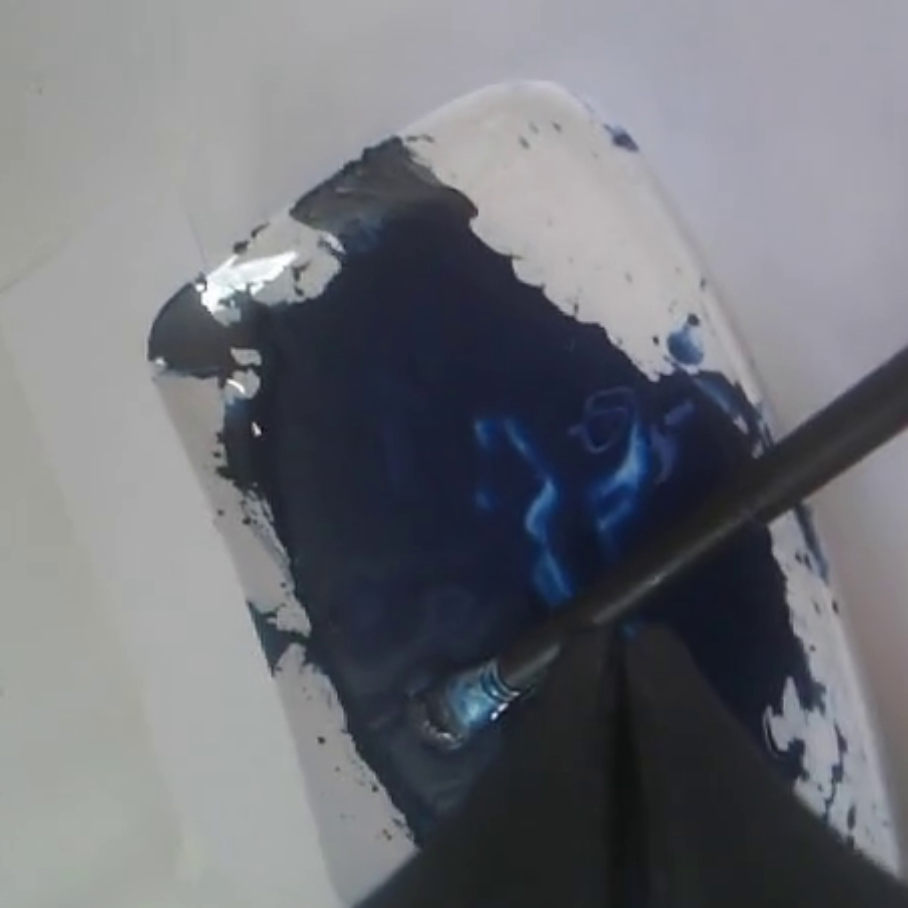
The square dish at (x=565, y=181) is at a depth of 8.4 inches.
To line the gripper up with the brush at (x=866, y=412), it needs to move 1.8 inches right.
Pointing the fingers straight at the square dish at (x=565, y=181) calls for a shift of 0.3 inches left and 2.0 inches up.
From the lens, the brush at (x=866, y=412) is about 6.8 inches away.
